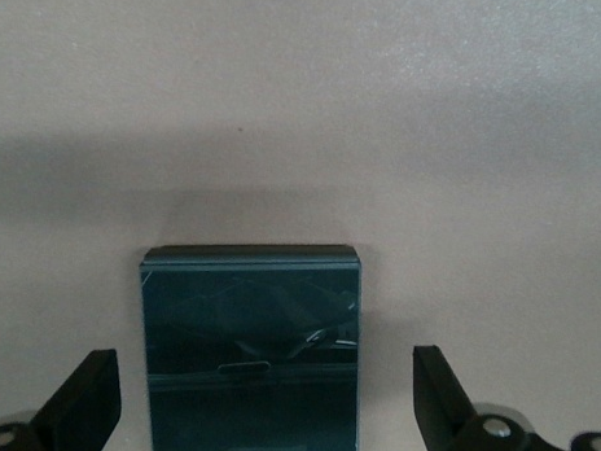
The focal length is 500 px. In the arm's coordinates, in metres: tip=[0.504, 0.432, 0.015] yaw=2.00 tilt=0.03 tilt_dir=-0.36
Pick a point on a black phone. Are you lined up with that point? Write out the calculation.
Black phone: at (251, 303)
Where the gripper would land: (266, 356)
Gap right in the image ≈ -0.005 m
Gap up in the image ≈ 0.019 m
Image right, in the arm's axes = (cos(yaw), sin(yaw)) = (cos(2.00), sin(2.00)) = (-0.416, 0.909)
Image up, in the arm's axes = (-sin(yaw), cos(yaw)) = (-0.909, -0.416)
Move = gap right · image right + gap up · image up = -0.005 · (-0.416, 0.909) + 0.019 · (-0.909, -0.416) = (-0.015, -0.012) m
New position = tip + move = (0.504, 0.432) + (-0.015, -0.012) = (0.489, 0.420) m
Length of the move = √((-0.015)² + (-0.012)²) = 0.019 m
Lined up (within 0.02 m)? 0.019 < 0.02, so yes
